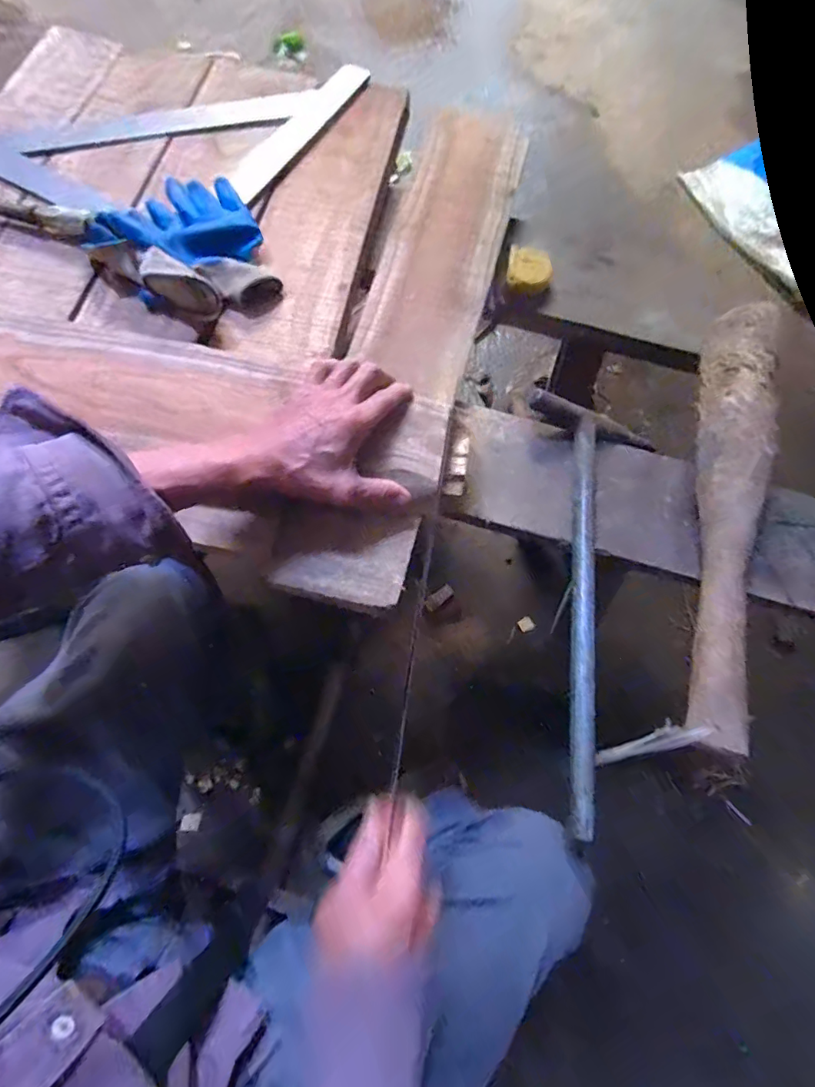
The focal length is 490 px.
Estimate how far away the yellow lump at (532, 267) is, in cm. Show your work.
Opposite edges: (529, 246), (529, 295)
True span ~ 6.0 cm
Apparent span = 295 - 246 = 49 px
Depth = focal length * true span / apparent span = 490 * 6.0 / 49 = 60.0 cm
